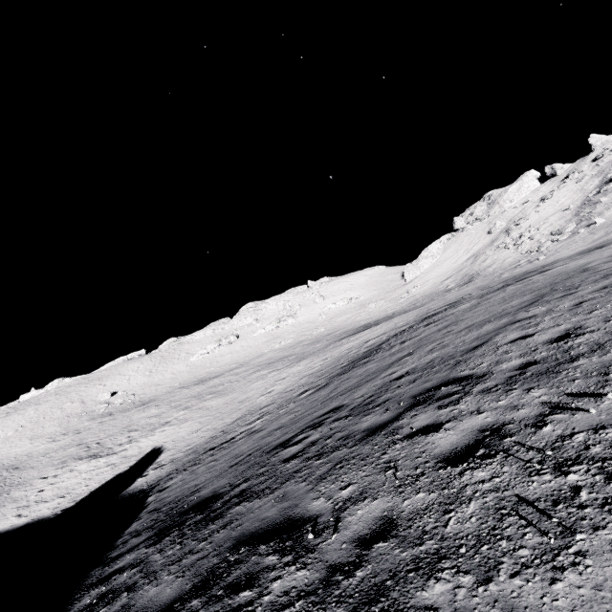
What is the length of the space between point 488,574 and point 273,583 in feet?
6.08

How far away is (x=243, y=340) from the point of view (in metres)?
75.8

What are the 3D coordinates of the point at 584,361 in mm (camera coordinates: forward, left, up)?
(4434, -4039, -811)

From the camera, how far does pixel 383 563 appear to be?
2439mm

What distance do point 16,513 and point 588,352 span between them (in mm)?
37986

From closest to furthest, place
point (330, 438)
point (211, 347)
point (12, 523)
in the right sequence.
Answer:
point (330, 438) < point (12, 523) < point (211, 347)

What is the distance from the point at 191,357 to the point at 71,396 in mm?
23857

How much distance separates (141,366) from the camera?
237 feet

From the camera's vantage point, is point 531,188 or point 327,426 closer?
point 327,426

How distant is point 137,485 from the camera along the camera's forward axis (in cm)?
2097

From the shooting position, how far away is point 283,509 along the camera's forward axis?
13.6ft

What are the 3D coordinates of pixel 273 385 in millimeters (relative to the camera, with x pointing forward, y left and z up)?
(31016, 3247, -8093)

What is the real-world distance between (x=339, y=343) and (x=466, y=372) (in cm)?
2981

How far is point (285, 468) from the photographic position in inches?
242

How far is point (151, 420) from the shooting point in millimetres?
39375

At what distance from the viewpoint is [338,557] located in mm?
2732

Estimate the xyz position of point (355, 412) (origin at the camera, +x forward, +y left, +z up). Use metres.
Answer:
(7.61, -1.23, -2.65)

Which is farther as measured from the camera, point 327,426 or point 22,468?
point 22,468

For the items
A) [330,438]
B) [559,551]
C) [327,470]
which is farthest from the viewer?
[330,438]

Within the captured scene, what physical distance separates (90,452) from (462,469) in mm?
43084

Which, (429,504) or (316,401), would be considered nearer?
(429,504)

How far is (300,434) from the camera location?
840 centimetres

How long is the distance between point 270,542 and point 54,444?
55.0 m
